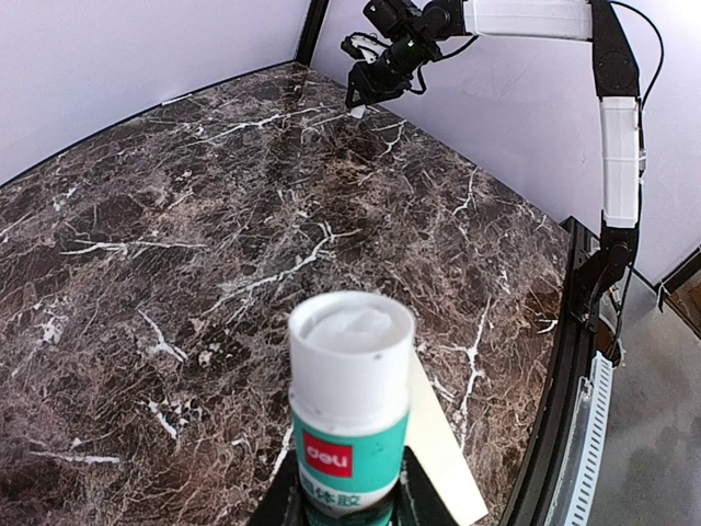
Say how far point column 501, row 379 is from point column 204, row 265.
[1] 254 millimeters
[2] 358 millimeters
Answer: 2
From the camera's point of view, which is nearer: point column 506, row 162 or point column 501, row 379?
[1] point column 501, row 379
[2] point column 506, row 162
Answer: 1
Compare the depth of point column 204, row 265 and point column 602, row 365. Which is farther?
[1] point column 602, row 365
[2] point column 204, row 265
Answer: 1
In the actual world, point column 101, row 55 is how far from point column 467, row 23?
[1] 773 millimeters
[2] 518 millimeters
[3] 1725 millimeters
[4] 1155 millimeters
Answer: 2
How far back from the lens is point column 101, row 55?
[1] 401 millimeters
[2] 209 millimeters
[3] 769 millimeters
[4] 109 millimeters
Answer: 1
Estimate the camera's range to point column 467, row 23.
[1] 713 millimeters
[2] 257 millimeters
[3] 428 millimeters
Answer: 3
Quick check: how far is point column 602, row 365 from point column 506, row 162?
[1] 460 millimeters
[2] 4256 millimeters
[3] 2026 millimeters
[4] 965 millimeters
Answer: 1
Tell me how far into the scene point column 142, row 138 sits, measured from the camera.
[1] 884 millimeters
[2] 475 millimeters
Answer: 2
